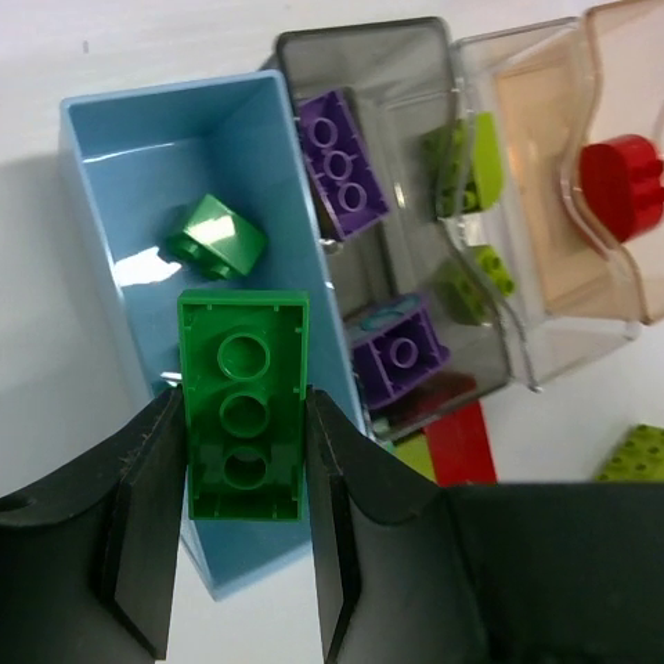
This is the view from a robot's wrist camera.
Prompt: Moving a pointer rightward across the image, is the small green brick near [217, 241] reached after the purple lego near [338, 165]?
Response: no

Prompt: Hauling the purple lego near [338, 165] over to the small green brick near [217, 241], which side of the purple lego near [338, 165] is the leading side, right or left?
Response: left

